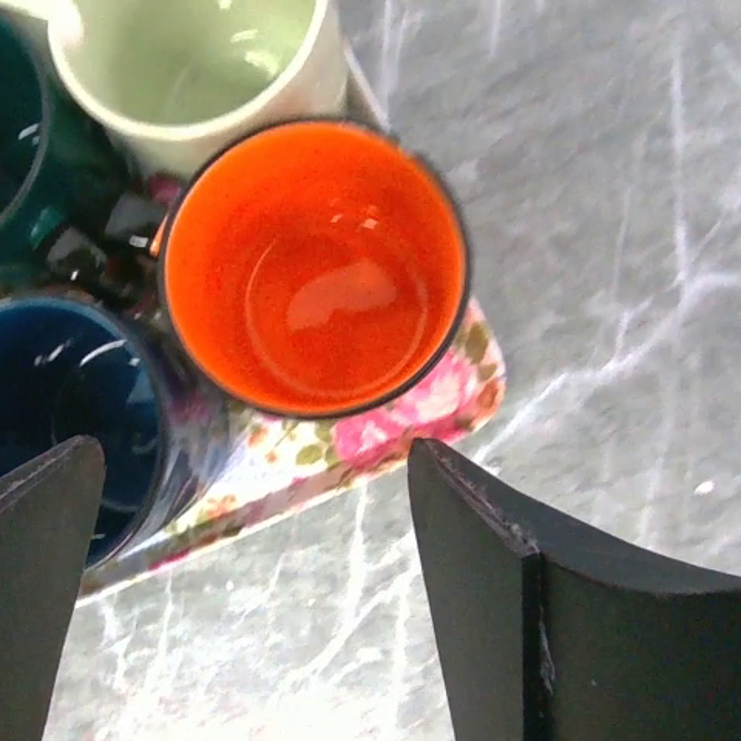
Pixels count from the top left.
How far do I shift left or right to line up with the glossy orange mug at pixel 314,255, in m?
0.019 m right.
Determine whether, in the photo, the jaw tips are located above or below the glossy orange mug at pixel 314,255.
Below.
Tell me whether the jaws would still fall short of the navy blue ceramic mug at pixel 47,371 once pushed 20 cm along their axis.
No.
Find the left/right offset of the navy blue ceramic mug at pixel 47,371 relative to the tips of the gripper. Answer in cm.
8.2 cm left.
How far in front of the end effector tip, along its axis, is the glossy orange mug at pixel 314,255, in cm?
~12.7 cm.
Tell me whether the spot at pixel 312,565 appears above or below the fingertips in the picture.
Below.
